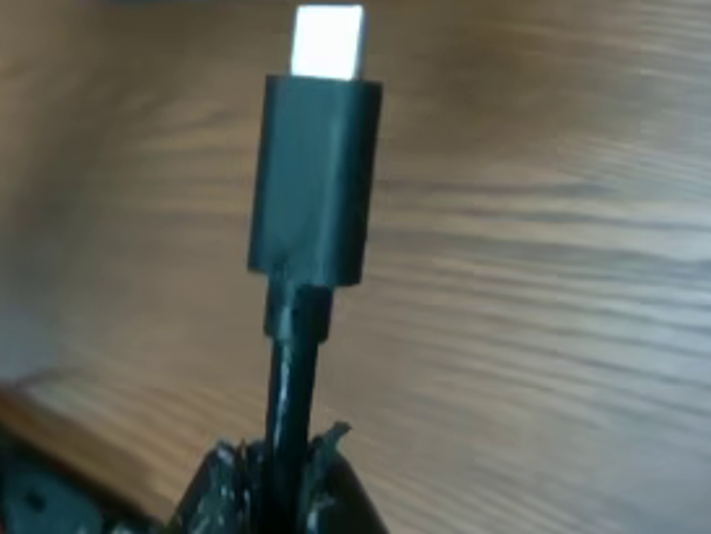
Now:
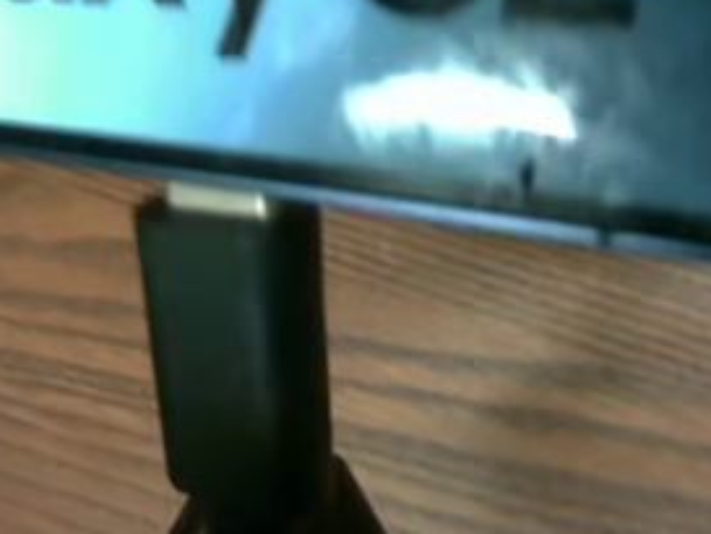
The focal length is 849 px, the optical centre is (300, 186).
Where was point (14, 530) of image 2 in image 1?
[242, 317]
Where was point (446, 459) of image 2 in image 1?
[500, 246]
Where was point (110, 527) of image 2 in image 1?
hidden
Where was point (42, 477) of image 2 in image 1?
[259, 285]
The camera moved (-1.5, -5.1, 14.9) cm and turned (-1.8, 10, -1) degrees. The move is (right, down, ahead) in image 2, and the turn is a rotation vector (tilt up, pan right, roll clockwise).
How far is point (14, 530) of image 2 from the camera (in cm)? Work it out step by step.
Match in image 1: (242, 317)
Lens distortion: small
Corrected for the turn = (242, 317) rotated by (1.8, -10, 1) degrees = (88, 291)
Shift in y = 291 − 530 = -239 px
Pixels from centre = 291 − 186 = 105 px
Depth = (focal length × move down − pixels from centre × move ahead) ÷ shift = (849 × (-5.1) − 105 × 14.9) ÷ (-239) = (-4329.9 − 1564.5) ÷ (-239) = -5894.4 ÷ (-239) = 24.7 cm
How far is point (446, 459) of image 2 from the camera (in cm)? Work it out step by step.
Match in image 1: (500, 246)
Lens distortion: small
Corrected for the turn = (500, 246) rotated by (1.8, -10, 1) degrees = (347, 220)
Shift in y = 220 − 459 = -239 px
Pixels from centre = 220 − 186 = 34 px
Depth = (focal length × move down − pixels from centre × move ahead) ÷ shift = (849 × (-5.1) − 34 × 14.9) ÷ (-239) = (-4329.9 − 506.6) ÷ (-239) = -4836.5 ÷ (-239) = 20.2 cm
